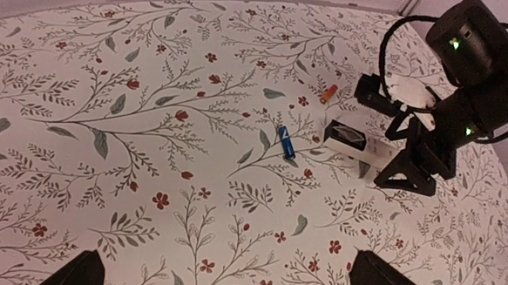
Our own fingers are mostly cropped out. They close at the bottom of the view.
Distance from the jaw tips to the blue battery along the approach axis? Answer: 25.3 centimeters or so.
Where is the blue battery left-right relative to the gripper fingers, and how far? Answer: Roughly 6.9 centimeters right.
